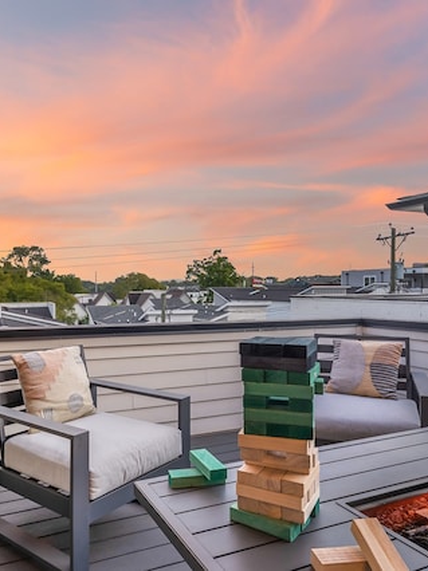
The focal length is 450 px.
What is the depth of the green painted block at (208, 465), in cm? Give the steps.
Edge pixels: (190, 450), (225, 480)
True span ~ 15.1 cm
Apparent span = sqrt((225 - 190)**2 + (480 - 450)**2) = 46 px
Depth = focal length * true span / apparent span = 450 * 15.1 / 46 = 147.7 cm
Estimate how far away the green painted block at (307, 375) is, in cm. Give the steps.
Edge pixels: (286, 382), (320, 371)
True span ~ 8.5 cm
Apparent span = sqrt((320 - 286)**2 + (382 - 371)**2) = 36 px
Depth = focal length * true span / apparent span = 450 * 8.5 / 36 = 106.2 cm
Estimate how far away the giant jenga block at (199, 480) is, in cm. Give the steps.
Edge pixels: (168, 482), (225, 478)
True span ~ 18.4 cm
Apparent span = sqrt((225 - 168)**2 + (482 - 478)**2) = 57 px
Depth = focal length * true span / apparent span = 450 * 18.4 / 57 = 145.3 cm
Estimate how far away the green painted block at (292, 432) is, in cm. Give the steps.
Edge pixels: (266, 429), (314, 434)
True span ~ 11.9 cm
Apparent span = sqrt((314 - 266)**2 + (434 - 429)**2) = 48 px
Depth = focal length * true span / apparent span = 450 * 11.9 / 48 = 111.6 cm
